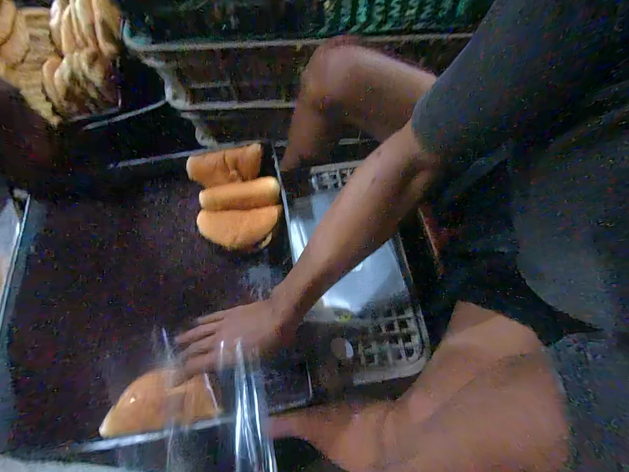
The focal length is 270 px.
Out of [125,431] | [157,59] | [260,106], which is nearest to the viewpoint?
[125,431]

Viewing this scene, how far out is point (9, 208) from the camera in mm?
489

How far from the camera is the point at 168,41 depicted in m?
0.442

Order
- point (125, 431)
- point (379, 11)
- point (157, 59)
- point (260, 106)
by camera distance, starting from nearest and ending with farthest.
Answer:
1. point (125, 431)
2. point (379, 11)
3. point (157, 59)
4. point (260, 106)

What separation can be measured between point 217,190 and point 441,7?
0.447 m

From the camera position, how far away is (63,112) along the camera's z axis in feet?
1.966

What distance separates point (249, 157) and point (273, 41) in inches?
7.40

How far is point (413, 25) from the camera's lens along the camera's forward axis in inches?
16.79

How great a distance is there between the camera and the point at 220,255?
0.490 m

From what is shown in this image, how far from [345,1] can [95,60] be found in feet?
1.856

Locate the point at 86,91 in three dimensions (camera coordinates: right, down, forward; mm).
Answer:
(-496, -315, 595)

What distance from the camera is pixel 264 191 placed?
0.490m

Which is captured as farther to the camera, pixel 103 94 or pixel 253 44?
pixel 103 94

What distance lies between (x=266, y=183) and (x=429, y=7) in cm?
36.4

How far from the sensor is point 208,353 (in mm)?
328

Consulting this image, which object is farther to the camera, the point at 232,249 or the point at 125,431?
the point at 232,249

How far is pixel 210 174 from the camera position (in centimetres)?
51.7

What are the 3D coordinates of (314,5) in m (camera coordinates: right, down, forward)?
(0.000, -0.337, 0.400)

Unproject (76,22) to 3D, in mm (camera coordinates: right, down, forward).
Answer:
(-545, -487, 625)

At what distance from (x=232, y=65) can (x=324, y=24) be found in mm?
172

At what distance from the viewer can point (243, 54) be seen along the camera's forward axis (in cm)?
46.0

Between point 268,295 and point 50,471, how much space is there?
1.150 ft

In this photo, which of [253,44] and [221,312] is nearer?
[221,312]
